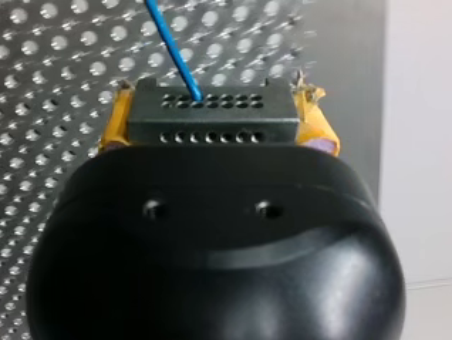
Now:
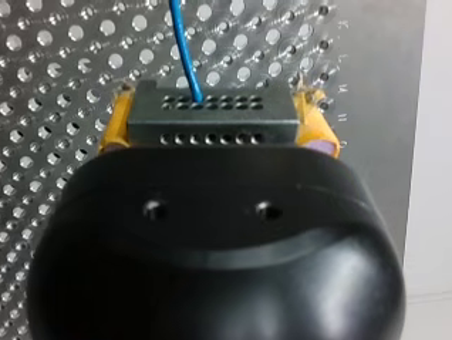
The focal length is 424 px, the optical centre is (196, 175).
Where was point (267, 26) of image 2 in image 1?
[239, 36]
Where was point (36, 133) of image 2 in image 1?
[24, 136]
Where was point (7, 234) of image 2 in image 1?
[1, 230]
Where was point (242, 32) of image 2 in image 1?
[215, 41]
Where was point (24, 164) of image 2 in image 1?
[15, 164]
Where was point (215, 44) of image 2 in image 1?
[191, 52]
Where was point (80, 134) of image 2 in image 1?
[67, 136]
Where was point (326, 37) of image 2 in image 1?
[296, 45]
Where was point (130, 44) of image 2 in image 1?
[111, 53]
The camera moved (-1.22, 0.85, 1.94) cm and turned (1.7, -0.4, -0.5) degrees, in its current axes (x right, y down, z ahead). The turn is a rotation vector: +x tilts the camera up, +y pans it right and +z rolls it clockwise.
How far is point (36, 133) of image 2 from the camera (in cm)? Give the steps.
Match in image 1: (24, 136)
Lens distortion: small
Without the rotation = (24, 136) rotated by (-1.7, 0.4, 0.5) degrees = (28, 147)
Parallax in y = 147 − 133 = 14 px
Pixels from centre = 147 − 175 = -28 px
Depth = (focal length × move down − pixels from centre × move ahead) ÷ parallax = (424 × 0.85 − (-28) × 1.94) ÷ 14 = (360.4 − (-54.32)) ÷ 14 = 414.72 ÷ 14 = 29.6 cm
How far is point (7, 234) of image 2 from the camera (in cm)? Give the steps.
Match in image 1: (1, 230)
Lens distortion: small
Without the rotation = (1, 230) rotated by (-1.7, 0.4, 0.5) degrees = (3, 241)
Parallax in y = 241 − 234 = 7 px, too small to triangulate
Estimated depth ≈ 32.6 cm
